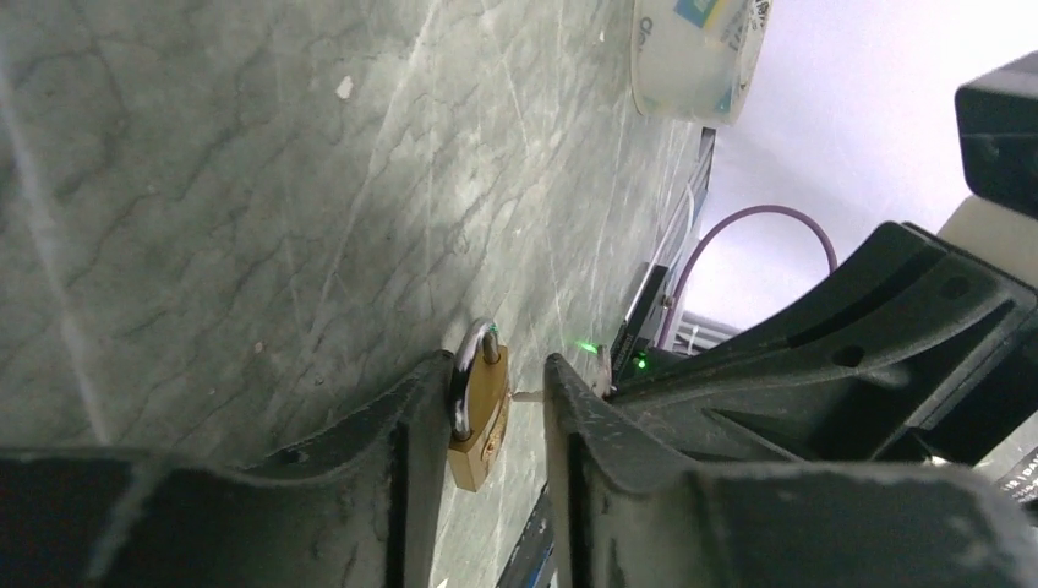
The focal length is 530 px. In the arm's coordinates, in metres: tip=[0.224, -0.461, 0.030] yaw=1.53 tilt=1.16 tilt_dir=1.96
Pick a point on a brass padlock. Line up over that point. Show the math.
Brass padlock: at (481, 392)
Where the gripper would land: (475, 353)
Offset right in the image ≈ -0.003 m
Offset up in the image ≈ -0.011 m
Image right, in the arm's axes = (cos(yaw), sin(yaw)) = (cos(1.53), sin(1.53)) = (0.041, 0.999)
Image up, in the arm's axes = (-sin(yaw), cos(yaw)) = (-0.999, 0.041)
Move = offset right × image right + offset up × image up = -0.003 × (0.041, 0.999) + (-0.011) × (-0.999, 0.041) = (0.011, -0.003) m
New position = tip + move = (0.224, -0.461) + (0.011, -0.003) = (0.235, -0.464) m
Distance to move = √(0.011² + (-0.003)²) = 0.011 m
Lined up to begin with (within 0.02 m)? 0.011 < 0.02, so yes
